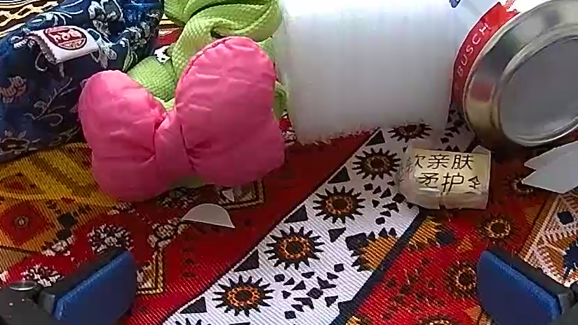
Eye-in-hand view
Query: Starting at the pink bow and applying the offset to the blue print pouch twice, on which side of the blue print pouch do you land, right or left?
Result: Left.
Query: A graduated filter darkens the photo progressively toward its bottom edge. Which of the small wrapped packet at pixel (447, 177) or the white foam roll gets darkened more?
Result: The small wrapped packet.
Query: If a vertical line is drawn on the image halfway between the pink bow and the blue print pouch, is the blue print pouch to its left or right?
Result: Left.
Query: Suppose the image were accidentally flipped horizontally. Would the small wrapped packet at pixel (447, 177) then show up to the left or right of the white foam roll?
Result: Left.
